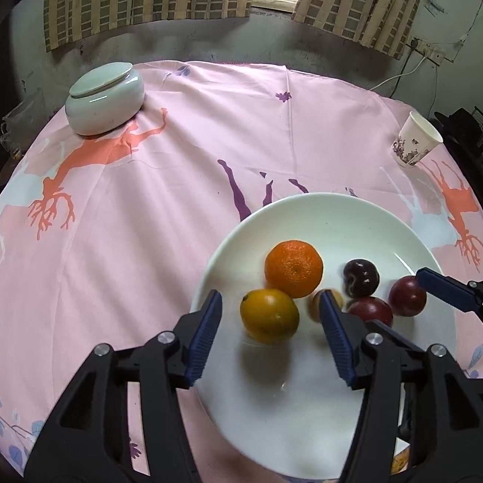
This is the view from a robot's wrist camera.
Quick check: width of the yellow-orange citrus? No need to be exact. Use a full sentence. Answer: The true width of the yellow-orange citrus is 4 centimeters.
